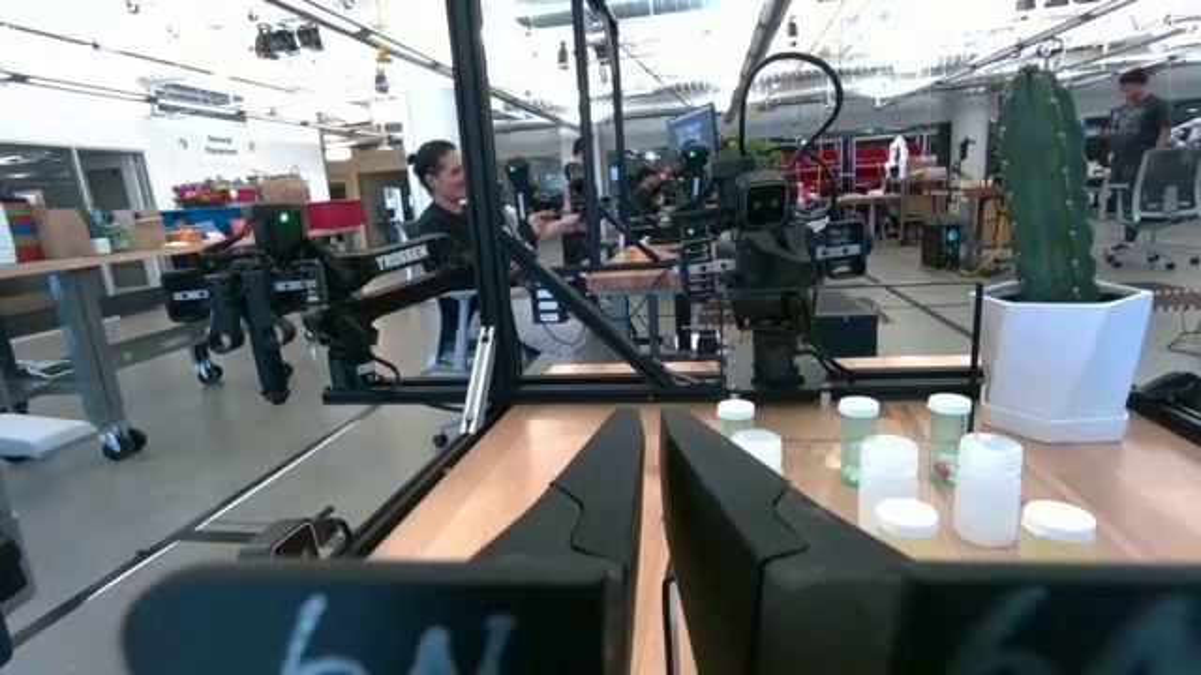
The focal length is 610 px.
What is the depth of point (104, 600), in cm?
186.8
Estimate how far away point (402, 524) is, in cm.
54.2
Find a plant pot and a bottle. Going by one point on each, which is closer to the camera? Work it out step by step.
Plant pot: pixel (1061, 347), depth ≈ 57.0 cm
Bottle: pixel (989, 452), depth ≈ 35.3 cm
Depths: 35.3 < 57.0
Answer: bottle
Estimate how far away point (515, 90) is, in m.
4.79
